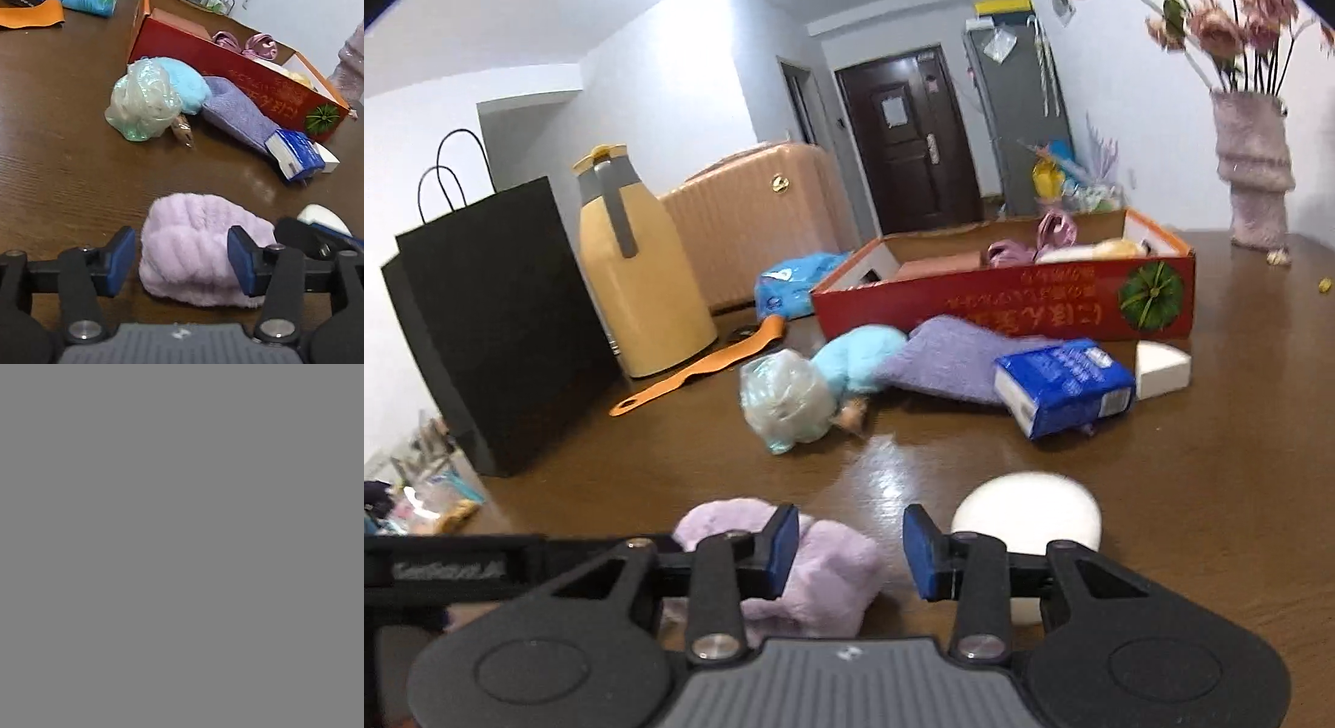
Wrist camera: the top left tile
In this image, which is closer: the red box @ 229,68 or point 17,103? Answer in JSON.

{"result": "point 17,103"}

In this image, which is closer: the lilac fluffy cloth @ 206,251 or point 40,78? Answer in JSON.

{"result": "lilac fluffy cloth @ 206,251"}

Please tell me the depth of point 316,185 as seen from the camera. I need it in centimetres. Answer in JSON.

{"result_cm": 36.5}

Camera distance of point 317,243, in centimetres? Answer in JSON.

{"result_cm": 16.3}

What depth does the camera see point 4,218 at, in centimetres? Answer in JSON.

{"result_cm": 17.1}

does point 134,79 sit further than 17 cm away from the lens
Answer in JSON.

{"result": true}

